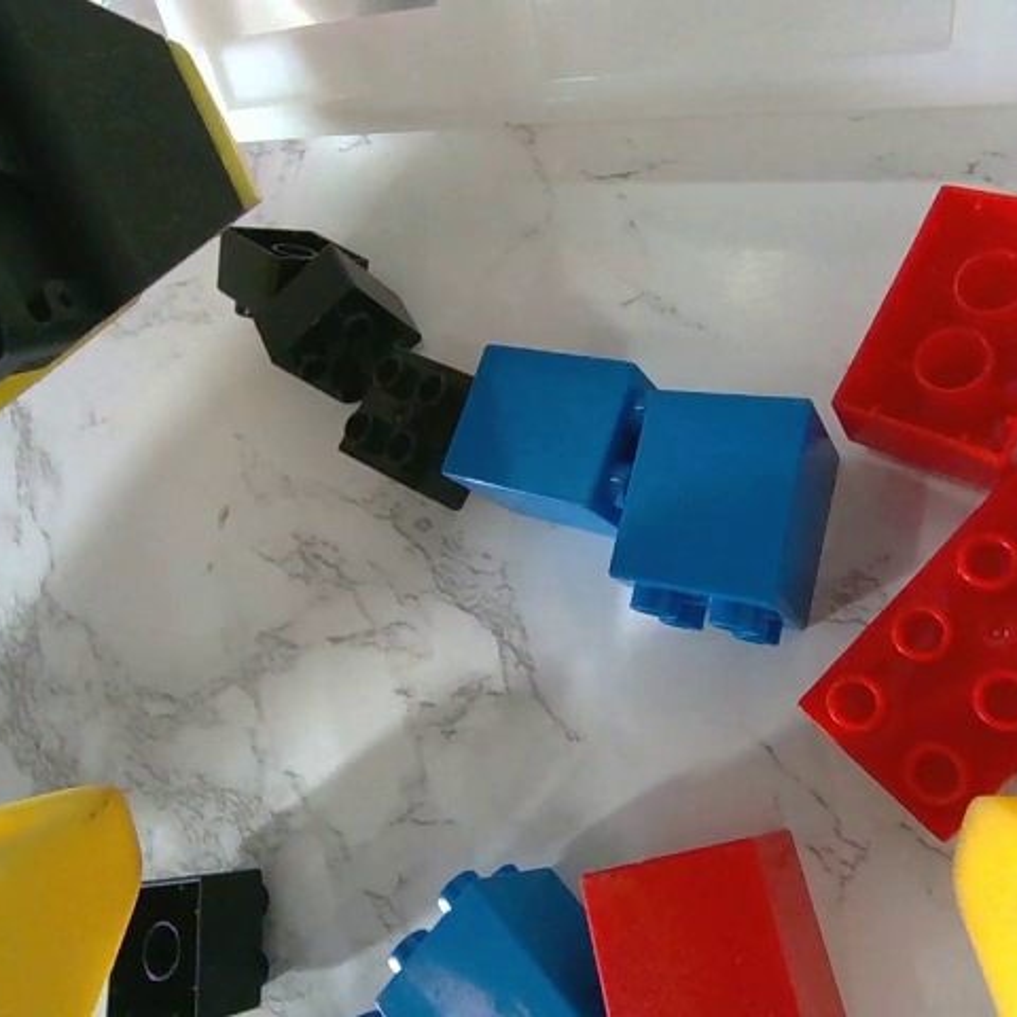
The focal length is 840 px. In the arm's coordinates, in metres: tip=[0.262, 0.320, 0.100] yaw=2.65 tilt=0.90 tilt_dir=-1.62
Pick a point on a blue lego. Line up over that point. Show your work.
Blue lego: at (734, 471)
Going straight down, the gripper lands at: (704, 833)
Offset right in the picture ≈ 0.011 m
Offset up in the picture ≈ 0.062 m
Picture right, in the arm's axes = (cos(yaw), sin(yaw)) = (cos(2.65), sin(2.65)) = (-0.882, 0.472)
Picture up, in the arm's axes = (-sin(yaw), cos(yaw)) = (-0.472, -0.882)
Move = offset right × picture right + offset up × picture up = 0.011 × (-0.882, 0.472) + 0.062 × (-0.472, -0.882) = (-0.039, -0.049) m
Target = tip + move = (0.262, 0.320) + (-0.039, -0.049) = (0.223, 0.271) m
Distance to move = √((-0.039)² + (-0.049)²) = 0.063 m
Lined up before the move (within 0.02 m)? 0.063 ≥ 0.02, so no
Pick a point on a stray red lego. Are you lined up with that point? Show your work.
Stray red lego: at (700, 933)
Going straight down, the gripper lands at: (704, 833)
Offset right in the picture ≈ -0.002 m
Offset up in the picture ≈ -0.016 m
Picture right, in the arm's axes = (cos(yaw), sin(yaw)) = (cos(2.65), sin(2.65)) = (-0.882, 0.472)
Picture up, in the arm's axes = (-sin(yaw), cos(yaw)) = (-0.472, -0.882)
Move = offset right × picture right + offset up × picture up = -0.002 × (-0.882, 0.472) + (-0.016) × (-0.472, -0.882) = (0.009, 0.013) m
Target = tip + move = (0.262, 0.320) + (0.009, 0.013) = (0.271, 0.333) m
Distance to move = √(0.009² + 0.013²) = 0.016 m
Lined up (within 0.02 m)? 0.016 < 0.02, so yes
